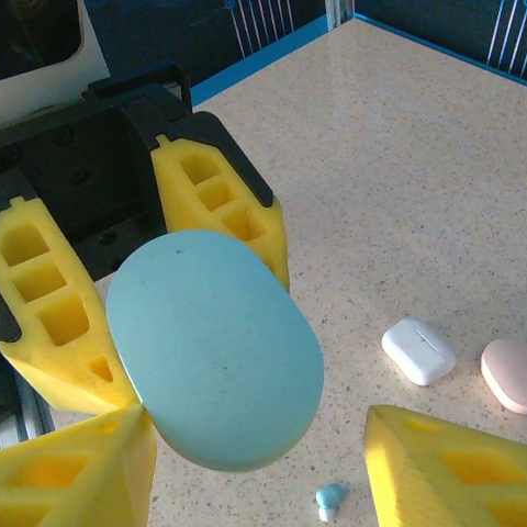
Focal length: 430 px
**Moving the white case seen at (418, 351) away from the photo's centre by pushing: which side is the pusher on, left or right?
A: left
B: right**
A

**Would a small pan to the right move the white case seen at (418, 351) closer to the edge of the picture?
A: yes
B: no**
B

